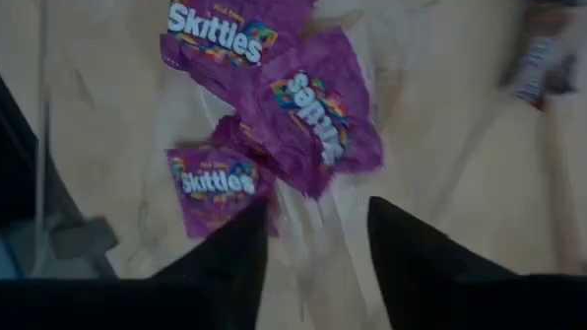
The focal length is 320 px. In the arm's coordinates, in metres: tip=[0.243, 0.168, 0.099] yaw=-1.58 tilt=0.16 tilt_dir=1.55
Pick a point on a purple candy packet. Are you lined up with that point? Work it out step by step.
Purple candy packet: at (302, 104)
Where the gripper would land: (321, 141)
Gap right in the picture ≈ -0.010 m
Gap up in the picture ≈ 0.020 m
Picture right, in the arm's axes = (cos(yaw), sin(yaw)) = (cos(-1.58), sin(-1.58)) = (-0.009, -1.000)
Picture up, in the arm's axes = (-sin(yaw), cos(yaw)) = (1.000, -0.009)
Move = gap right × picture right + gap up × picture up = -0.010 × (-0.009, -1.000) + 0.020 × (1.000, -0.009) = (0.020, 0.010) m
Target = tip + move = (0.243, 0.168) + (0.020, 0.010) = (0.263, 0.178) m
Length of the move = √(0.020² + 0.010²) = 0.022 m
Lined up (within 0.02 m)? 0.022 ≥ 0.02, so no
